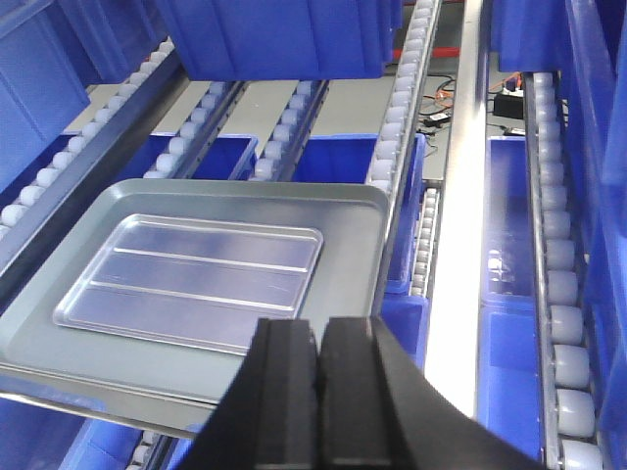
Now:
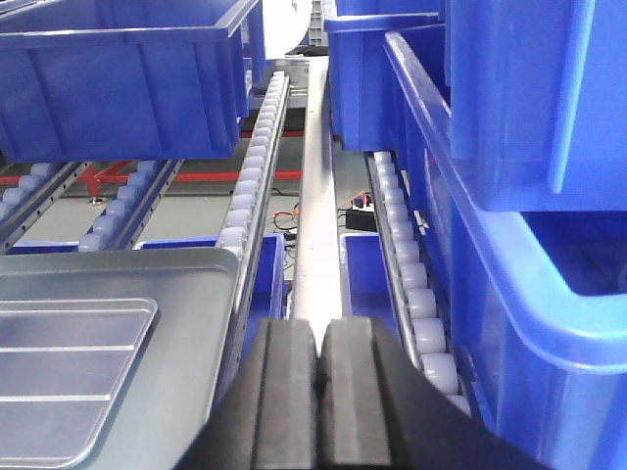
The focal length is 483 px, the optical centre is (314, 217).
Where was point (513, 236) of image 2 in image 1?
out of view
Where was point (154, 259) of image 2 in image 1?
[318, 192]
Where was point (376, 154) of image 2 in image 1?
[536, 75]
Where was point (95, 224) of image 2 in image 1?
[266, 149]
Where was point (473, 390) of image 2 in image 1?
[595, 342]
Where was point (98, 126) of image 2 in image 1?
[264, 48]
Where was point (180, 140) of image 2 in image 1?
[335, 60]
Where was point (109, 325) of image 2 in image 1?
[287, 247]
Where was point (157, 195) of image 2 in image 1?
[314, 115]
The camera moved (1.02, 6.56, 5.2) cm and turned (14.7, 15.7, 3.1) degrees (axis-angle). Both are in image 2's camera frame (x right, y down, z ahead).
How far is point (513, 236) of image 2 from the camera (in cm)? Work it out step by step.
In image 1: out of view, so can't triangulate
Depth by eye ≈ 19.4 cm
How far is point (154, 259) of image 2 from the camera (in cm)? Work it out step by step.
In image 1: (318, 192)
Lens distortion: small
Corrected for the turn = (318, 192) rotated by (-14.7, -15.7, -3.1) degrees = (183, 323)
Parallax in y = 323 − 259 = 64 px
Pixels from centre = 323 − 217 = 106 px
Depth = (focal length × move down − pixels from centre × move ahead) / parallax = (483 × 6.56 − 106 × 5.2) / 64 = (3168.48 − 551.2) / 64 = 2617.28 / 64 = 40.9 cm
